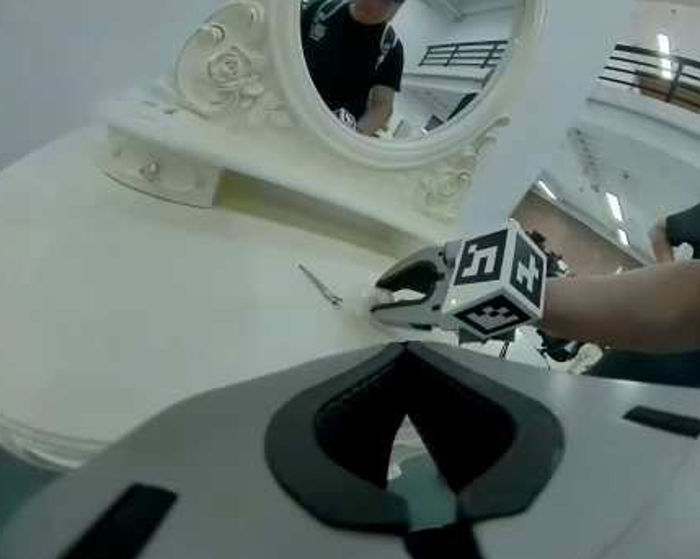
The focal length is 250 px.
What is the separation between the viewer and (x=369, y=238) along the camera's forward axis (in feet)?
1.790

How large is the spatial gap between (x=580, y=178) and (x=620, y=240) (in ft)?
4.839

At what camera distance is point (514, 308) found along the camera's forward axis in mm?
170

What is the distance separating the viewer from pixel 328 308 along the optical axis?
1.076 ft

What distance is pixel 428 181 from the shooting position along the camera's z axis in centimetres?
51.8

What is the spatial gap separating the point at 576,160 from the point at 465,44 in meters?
2.933

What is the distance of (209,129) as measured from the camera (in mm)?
322

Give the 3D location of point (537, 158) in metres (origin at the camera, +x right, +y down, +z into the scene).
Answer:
(0.587, -0.365, 0.572)

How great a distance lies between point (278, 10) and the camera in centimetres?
23.6

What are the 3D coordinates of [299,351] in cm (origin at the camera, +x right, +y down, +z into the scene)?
(-5.2, 7.4, 26.0)

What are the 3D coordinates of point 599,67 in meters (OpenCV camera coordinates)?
(0.819, -0.680, 0.361)

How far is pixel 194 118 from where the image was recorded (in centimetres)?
31.8

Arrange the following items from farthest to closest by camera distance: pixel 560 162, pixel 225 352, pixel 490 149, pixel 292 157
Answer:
pixel 560 162 > pixel 490 149 > pixel 292 157 > pixel 225 352

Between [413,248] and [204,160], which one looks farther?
[413,248]

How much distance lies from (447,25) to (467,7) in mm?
558

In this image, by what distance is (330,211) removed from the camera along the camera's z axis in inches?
19.48

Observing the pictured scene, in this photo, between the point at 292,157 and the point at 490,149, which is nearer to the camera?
the point at 292,157

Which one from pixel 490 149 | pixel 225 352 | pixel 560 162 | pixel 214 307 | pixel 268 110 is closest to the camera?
pixel 225 352

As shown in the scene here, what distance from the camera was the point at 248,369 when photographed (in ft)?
0.720

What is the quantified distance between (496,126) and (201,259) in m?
0.637

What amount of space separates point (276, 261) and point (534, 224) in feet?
18.178

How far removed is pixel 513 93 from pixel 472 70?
416.0 centimetres

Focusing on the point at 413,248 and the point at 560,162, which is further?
the point at 560,162
